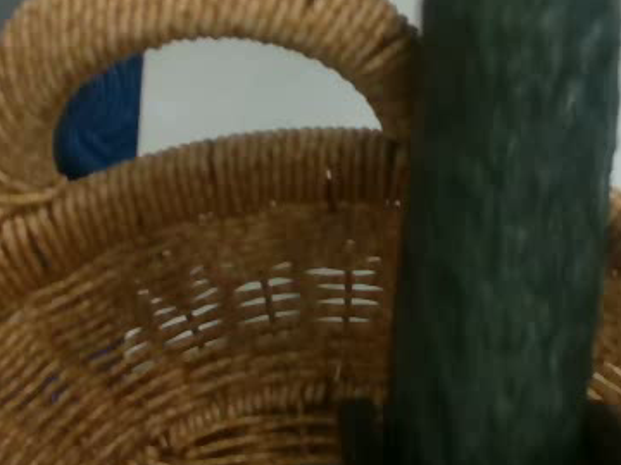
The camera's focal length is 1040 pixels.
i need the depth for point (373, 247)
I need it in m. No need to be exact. 0.26m
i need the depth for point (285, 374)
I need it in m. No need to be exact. 0.29m
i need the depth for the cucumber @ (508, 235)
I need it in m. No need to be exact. 0.15m
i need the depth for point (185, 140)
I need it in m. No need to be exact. 0.36m
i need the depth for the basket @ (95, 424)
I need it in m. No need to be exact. 0.28m
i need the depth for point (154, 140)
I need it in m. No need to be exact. 0.36m
